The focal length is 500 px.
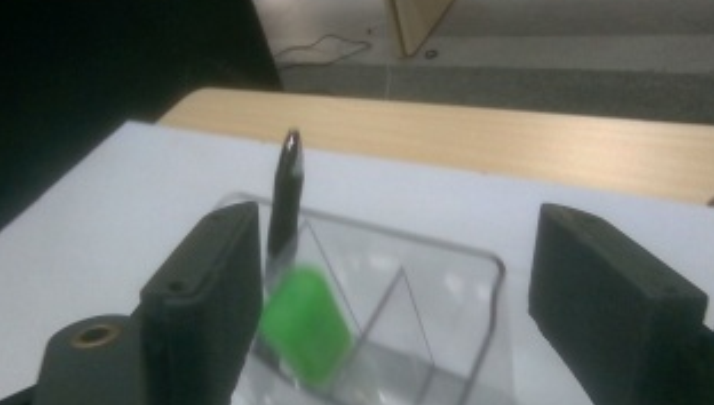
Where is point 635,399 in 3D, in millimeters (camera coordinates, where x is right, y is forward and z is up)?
(40, 71, -28)

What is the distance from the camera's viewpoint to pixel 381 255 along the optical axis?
198 millimetres

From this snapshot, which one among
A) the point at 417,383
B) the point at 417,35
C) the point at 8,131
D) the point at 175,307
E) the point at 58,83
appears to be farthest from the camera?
the point at 417,35

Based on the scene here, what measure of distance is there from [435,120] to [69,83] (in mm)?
800

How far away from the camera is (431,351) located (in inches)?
9.43

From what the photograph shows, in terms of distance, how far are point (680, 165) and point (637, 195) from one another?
6.2cm

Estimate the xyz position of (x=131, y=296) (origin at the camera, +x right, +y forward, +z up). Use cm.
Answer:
(-15.6, 34.1, -6.5)

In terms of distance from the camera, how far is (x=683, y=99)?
4.452 ft

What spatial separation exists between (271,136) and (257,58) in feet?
3.169

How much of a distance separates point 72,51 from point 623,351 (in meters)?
1.072

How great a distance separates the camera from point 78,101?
94.6cm

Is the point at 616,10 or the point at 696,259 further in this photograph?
the point at 616,10

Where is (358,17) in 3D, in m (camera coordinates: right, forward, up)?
(0.004, 2.237, 0.833)

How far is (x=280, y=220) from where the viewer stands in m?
0.187

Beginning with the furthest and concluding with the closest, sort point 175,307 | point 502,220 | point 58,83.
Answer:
1. point 58,83
2. point 502,220
3. point 175,307

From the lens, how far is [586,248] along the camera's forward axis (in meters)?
0.081

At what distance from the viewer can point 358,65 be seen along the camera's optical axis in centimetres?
194.2

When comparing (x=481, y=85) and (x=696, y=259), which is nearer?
(x=696, y=259)

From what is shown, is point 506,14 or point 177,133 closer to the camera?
point 177,133

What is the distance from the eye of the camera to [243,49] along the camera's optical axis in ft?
4.332

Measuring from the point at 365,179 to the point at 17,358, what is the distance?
26.6 centimetres

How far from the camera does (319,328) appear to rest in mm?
151

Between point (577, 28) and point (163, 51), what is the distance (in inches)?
54.64
